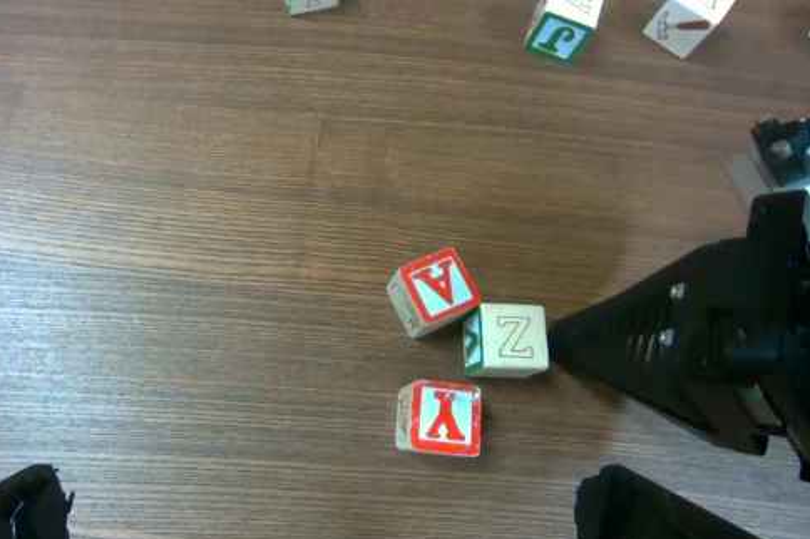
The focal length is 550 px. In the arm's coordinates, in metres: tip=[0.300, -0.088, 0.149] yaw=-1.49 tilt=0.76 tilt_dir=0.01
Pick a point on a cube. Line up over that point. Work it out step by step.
Cube: at (437, 429)
Spot straight below the gripper: (305, 480)
Gap right in the image ~ 0.054 m
Gap up in the image ~ 0.021 m
Image right, in the arm's axes = (cos(yaw), sin(yaw)) = (cos(-1.49), sin(-1.49)) = (0.081, -0.997)
Image up, in the arm's axes = (-sin(yaw), cos(yaw)) = (0.997, 0.081)
Move = gap right * image right + gap up * image up = 0.054 * (0.081, -0.997) + 0.021 * (0.997, 0.081) = (0.025, -0.052) m
Goal = tip + move = (0.300, -0.088) + (0.025, -0.052) = (0.325, -0.140) m
Distance to move = sqrt(0.025**2 + (-0.052)**2) = 0.058 m
Lined up to begin with (within 0.02 m)? 0.058 >= 0.02, so no
